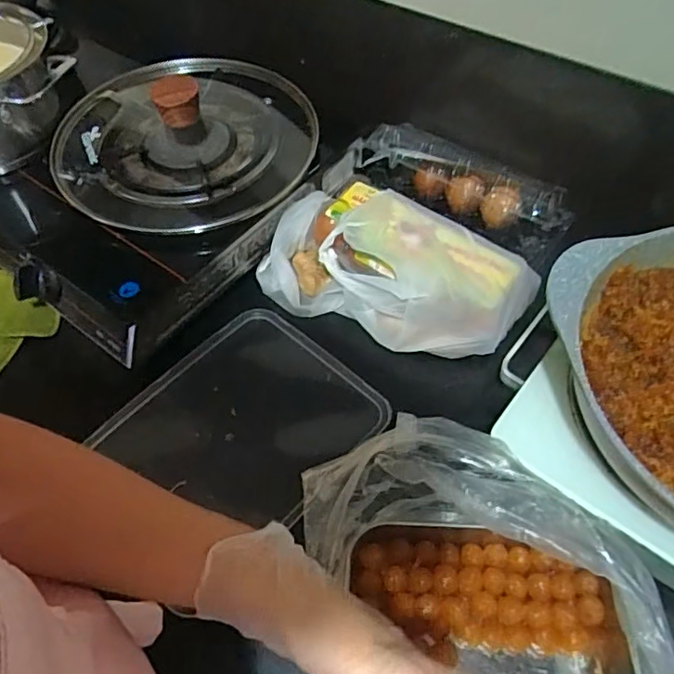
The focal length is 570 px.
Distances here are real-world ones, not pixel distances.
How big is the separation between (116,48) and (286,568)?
1000 mm

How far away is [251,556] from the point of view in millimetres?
308

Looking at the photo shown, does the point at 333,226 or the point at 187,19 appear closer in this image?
the point at 333,226

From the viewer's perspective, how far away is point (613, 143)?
0.651 m

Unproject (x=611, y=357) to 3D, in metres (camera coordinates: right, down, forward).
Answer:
(0.217, 0.017, 0.448)

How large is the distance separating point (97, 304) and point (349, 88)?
50.8cm

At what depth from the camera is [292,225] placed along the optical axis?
2.010ft

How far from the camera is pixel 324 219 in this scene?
596mm

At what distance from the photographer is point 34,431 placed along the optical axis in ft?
1.121

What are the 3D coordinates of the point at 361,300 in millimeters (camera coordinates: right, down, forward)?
(25, -37, 574)

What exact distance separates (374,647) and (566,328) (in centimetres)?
25.7

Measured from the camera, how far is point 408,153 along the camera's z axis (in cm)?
63.6

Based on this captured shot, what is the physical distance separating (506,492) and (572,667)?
13.6 cm

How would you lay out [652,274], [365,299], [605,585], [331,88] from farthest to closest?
[331,88]
[365,299]
[652,274]
[605,585]

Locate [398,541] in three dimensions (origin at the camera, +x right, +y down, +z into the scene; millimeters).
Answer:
(48, 161, 443)

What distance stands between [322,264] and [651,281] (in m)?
0.312

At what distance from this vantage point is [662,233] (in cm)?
46.9

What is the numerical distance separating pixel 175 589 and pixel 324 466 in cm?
14.7

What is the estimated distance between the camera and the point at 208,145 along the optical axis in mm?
634

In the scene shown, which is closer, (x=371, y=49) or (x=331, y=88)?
(x=371, y=49)

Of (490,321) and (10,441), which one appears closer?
(10,441)

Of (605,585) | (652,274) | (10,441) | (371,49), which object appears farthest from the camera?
(371,49)

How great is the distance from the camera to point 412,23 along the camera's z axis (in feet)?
2.206
